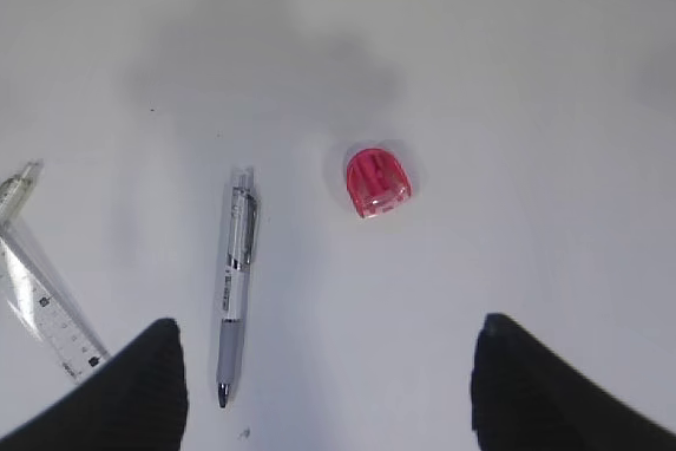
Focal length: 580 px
From the camera's view, the pen at pixel <242, 198> is located, with respect to the hand, on the left.
direction to move the red sharpener at pixel <379, 187> to reach the pen at pixel <242, 198>, left or right: left
